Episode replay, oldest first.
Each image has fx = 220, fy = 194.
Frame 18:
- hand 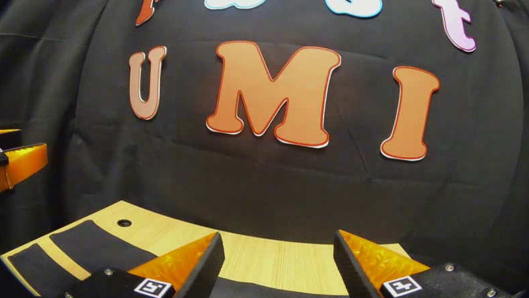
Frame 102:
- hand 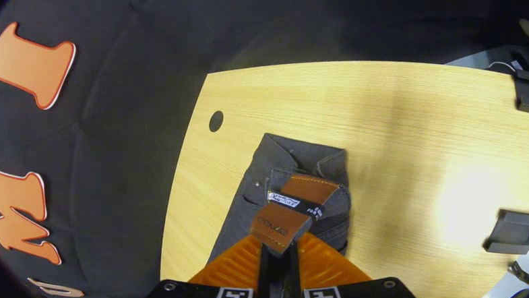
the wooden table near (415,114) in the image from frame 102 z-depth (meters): 0.219
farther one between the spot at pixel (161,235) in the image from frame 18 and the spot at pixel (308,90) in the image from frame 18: spot at pixel (161,235) in the image from frame 18
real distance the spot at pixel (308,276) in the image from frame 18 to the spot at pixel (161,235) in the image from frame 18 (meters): 0.510
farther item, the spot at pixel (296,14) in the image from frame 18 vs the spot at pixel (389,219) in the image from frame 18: spot at pixel (389,219) in the image from frame 18
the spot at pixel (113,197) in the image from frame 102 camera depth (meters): 0.387
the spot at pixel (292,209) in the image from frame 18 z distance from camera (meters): 0.595
